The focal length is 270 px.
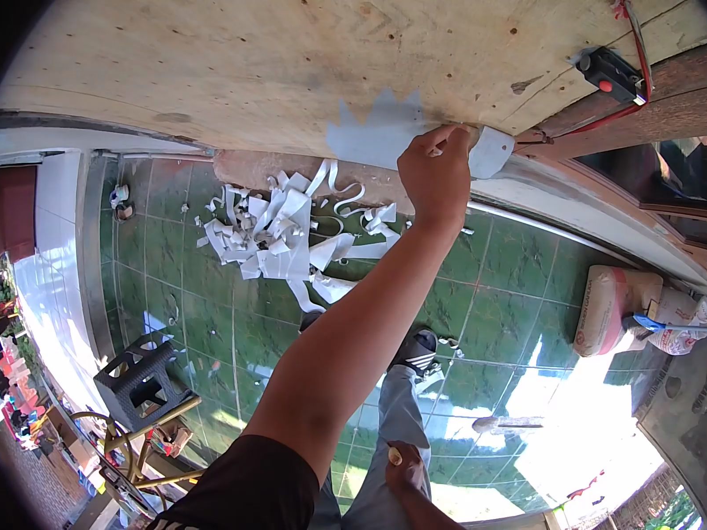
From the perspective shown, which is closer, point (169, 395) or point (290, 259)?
point (290, 259)

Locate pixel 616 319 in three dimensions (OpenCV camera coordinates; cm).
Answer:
(106.7, 22.2, 70.4)

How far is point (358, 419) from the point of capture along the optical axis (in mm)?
1123

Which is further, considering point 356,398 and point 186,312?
point 186,312

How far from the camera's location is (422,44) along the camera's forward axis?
14.6cm

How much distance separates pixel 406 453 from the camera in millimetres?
480

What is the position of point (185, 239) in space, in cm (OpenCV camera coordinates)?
(-75.2, -11.5, 104.6)

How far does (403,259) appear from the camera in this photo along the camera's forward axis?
10.35 inches

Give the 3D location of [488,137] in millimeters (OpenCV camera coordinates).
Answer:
(159, -154, 271)

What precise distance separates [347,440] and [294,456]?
3.927 feet

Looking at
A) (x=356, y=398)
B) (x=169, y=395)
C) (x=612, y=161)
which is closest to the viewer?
(x=356, y=398)

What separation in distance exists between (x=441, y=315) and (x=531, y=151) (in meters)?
0.72

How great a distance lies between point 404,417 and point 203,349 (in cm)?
99.3

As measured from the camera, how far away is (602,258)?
2.616 ft

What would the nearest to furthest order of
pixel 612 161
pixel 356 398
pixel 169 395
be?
pixel 356 398
pixel 612 161
pixel 169 395

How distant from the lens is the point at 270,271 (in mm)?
966

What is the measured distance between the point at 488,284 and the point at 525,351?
0.37m

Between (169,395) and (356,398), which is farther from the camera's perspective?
(169,395)

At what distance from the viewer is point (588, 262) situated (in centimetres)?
82.3

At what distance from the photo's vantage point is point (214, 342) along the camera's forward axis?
3.669 ft

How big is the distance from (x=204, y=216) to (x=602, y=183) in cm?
124.4

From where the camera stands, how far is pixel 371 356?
256 millimetres

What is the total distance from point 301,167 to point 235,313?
2.131 ft
